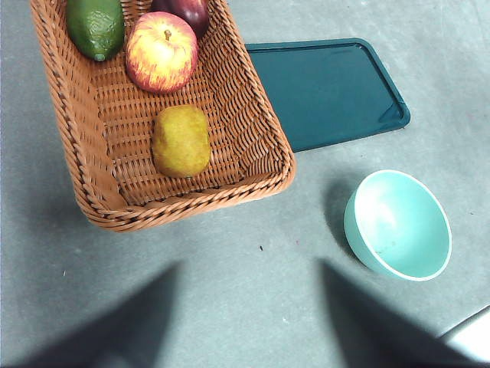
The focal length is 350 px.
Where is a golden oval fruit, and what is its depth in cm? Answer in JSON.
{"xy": [181, 141], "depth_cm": 31.5}
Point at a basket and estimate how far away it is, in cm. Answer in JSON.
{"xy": [77, 153], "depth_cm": 27.4}
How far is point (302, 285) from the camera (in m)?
0.36
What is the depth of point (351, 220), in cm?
37.0
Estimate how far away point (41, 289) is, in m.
0.28
